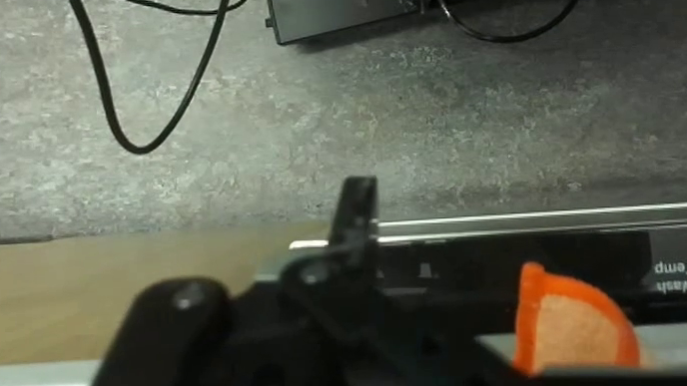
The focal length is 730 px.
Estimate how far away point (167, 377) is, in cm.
9.2
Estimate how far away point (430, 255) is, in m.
0.264
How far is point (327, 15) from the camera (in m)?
1.031
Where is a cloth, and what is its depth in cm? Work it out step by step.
Location: (576, 331)
Edges: (515, 319), (627, 319)
Apparent size = 627 - 515 = 112 px
Actual size: about 2.8 cm
Distance = focal length * actual size / apparent size = 730 * 2.8 / 112 = 18.2 cm
